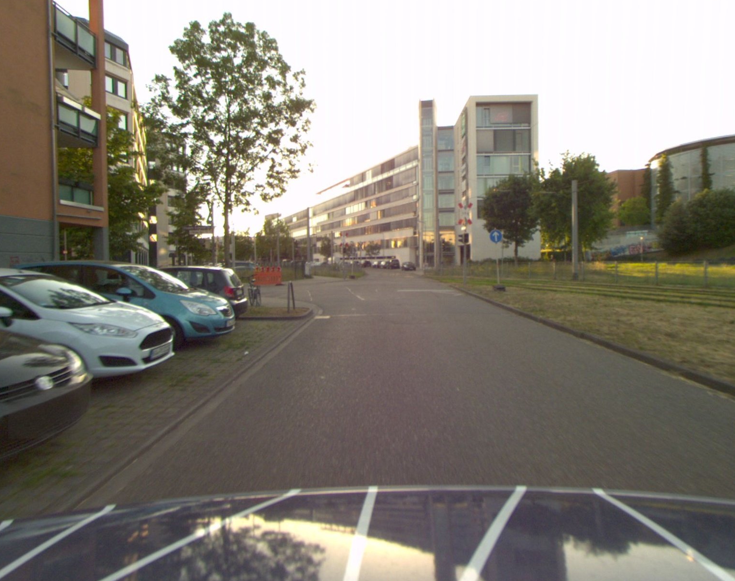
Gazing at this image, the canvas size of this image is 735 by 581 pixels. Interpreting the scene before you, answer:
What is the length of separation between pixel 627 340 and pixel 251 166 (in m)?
10.1

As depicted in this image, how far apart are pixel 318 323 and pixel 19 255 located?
8.51m

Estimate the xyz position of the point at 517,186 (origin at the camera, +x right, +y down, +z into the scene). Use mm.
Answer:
(16605, -11457, 47363)

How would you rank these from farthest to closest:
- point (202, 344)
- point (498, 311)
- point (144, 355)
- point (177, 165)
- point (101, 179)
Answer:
1. point (101, 179)
2. point (498, 311)
3. point (177, 165)
4. point (202, 344)
5. point (144, 355)

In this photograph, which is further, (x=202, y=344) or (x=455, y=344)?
(x=455, y=344)

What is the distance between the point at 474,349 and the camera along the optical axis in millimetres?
8248

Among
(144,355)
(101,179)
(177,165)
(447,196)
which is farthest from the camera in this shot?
(447,196)

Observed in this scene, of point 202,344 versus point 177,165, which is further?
point 177,165

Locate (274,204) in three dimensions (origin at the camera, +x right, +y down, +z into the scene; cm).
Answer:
(-328, -309, 1555)

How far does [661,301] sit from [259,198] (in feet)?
45.0

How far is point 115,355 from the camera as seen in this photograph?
523cm

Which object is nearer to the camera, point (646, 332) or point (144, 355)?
point (144, 355)

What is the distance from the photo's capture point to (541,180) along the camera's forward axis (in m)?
34.2

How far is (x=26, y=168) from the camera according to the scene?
40.8 ft

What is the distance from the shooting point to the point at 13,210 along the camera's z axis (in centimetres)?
1203

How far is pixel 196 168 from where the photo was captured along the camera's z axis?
1349 cm

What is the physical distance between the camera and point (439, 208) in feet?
246

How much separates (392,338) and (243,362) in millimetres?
3350

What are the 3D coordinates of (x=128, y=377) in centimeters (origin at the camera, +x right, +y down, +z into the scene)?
(-279, 101, 524)

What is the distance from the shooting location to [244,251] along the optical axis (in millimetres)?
76532

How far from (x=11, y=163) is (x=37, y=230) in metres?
1.95

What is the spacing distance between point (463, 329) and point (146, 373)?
7111mm

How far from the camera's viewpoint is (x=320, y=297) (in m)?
20.7
